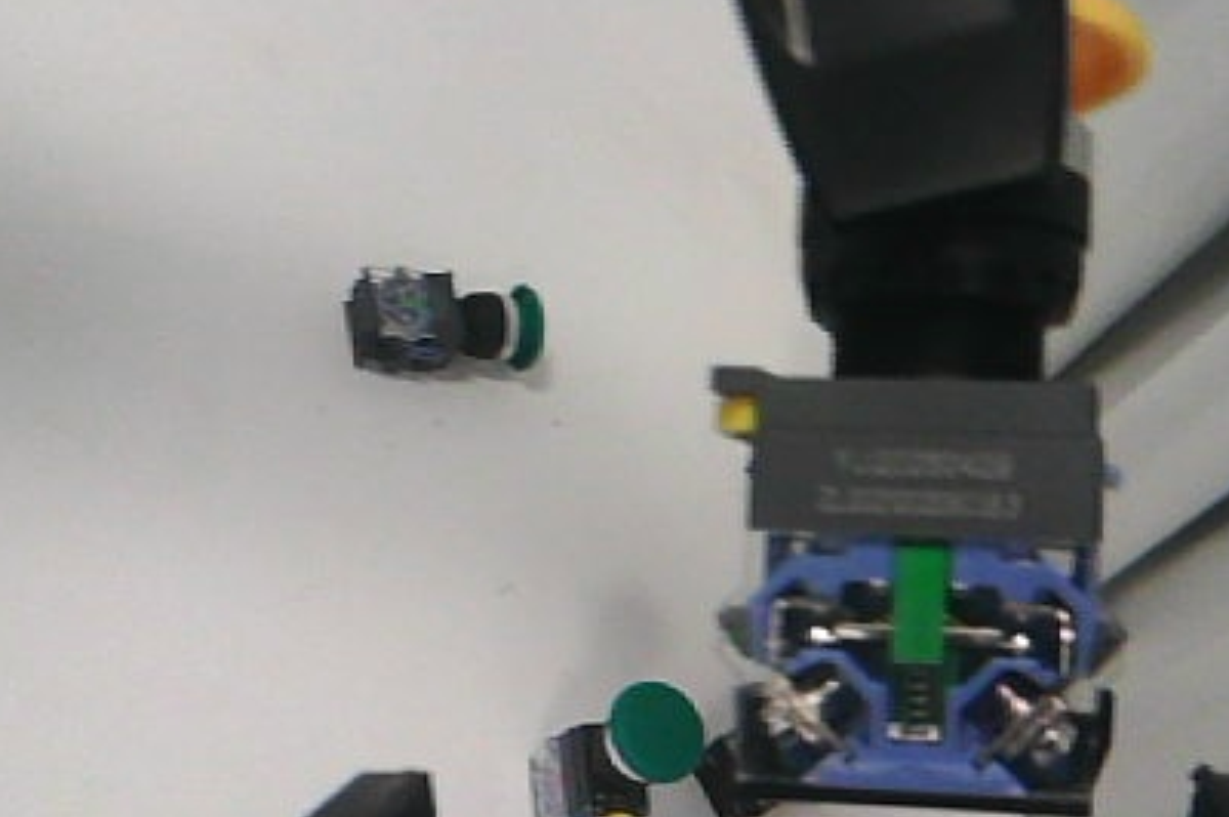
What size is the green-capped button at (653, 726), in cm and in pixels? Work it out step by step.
True size ≈ 3.8 cm
Endpoints: (633, 685), (679, 778)
Size in the image = √((679 − 633)² + (778 − 685)²) = 104 px
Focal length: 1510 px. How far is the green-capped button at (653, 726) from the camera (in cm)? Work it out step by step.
Distance = focal length × true size / size in the image = 1510 × 3.8 / 104 = 55.2 cm
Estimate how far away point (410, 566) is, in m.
0.609
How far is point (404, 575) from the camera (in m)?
0.607
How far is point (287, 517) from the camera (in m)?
0.587
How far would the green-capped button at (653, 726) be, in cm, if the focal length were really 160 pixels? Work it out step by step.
Distance = focal length × true size / size in the image = 160 × 3.8 / 104 = 5.8 cm
